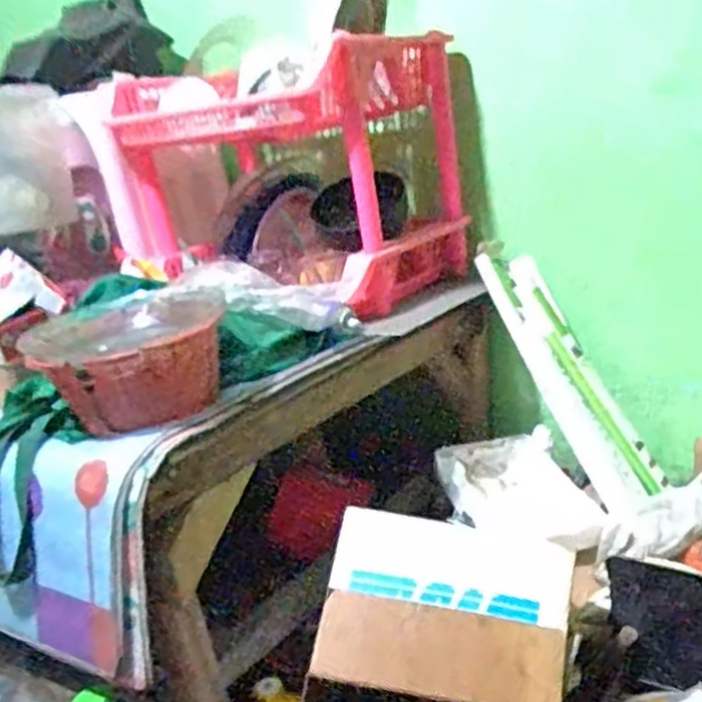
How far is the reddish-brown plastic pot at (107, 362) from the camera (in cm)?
82.3
